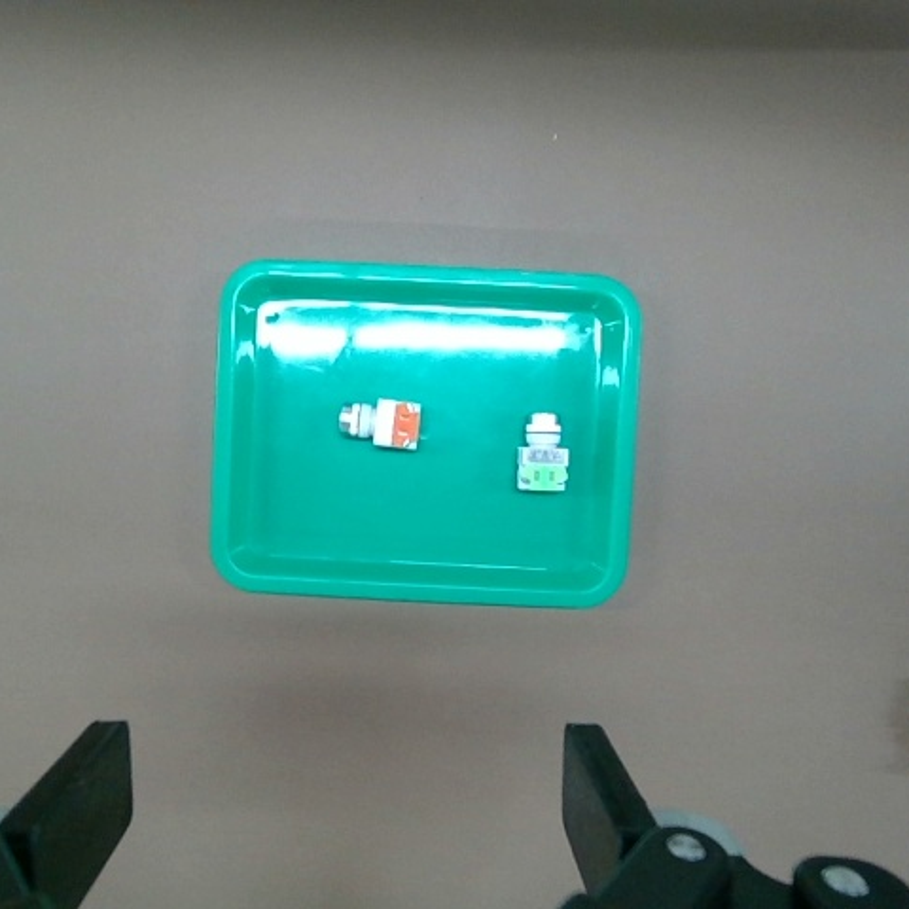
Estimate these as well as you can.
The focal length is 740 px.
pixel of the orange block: (385,421)
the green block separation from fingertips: 43.9 centimetres
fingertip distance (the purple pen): no purple pen in view
